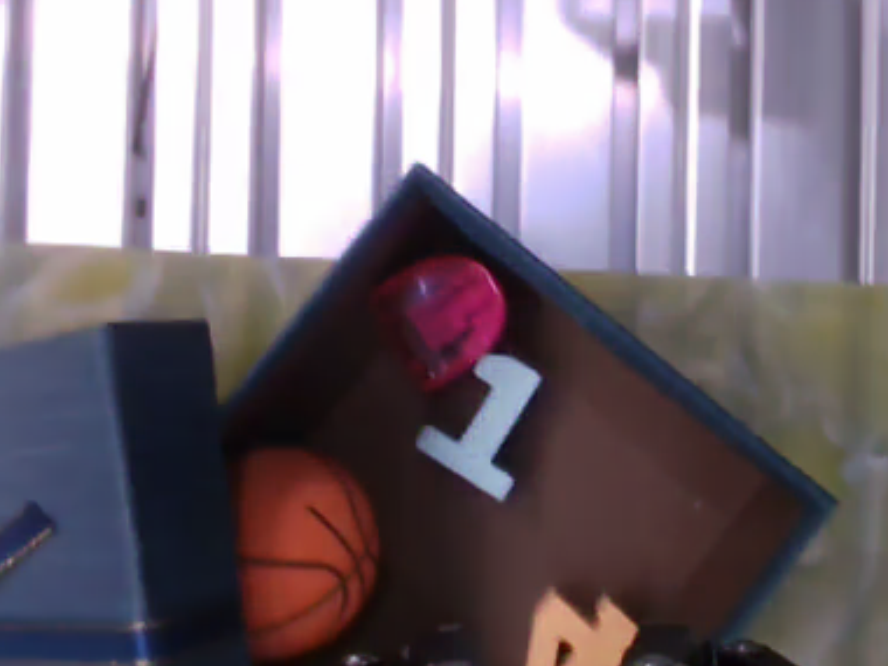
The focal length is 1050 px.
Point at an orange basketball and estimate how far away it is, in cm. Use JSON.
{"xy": [309, 531], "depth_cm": 28.6}
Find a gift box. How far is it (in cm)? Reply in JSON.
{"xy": [33, 643], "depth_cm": 25.7}
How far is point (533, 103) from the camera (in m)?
0.356
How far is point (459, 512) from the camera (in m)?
0.344
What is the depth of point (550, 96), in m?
0.356
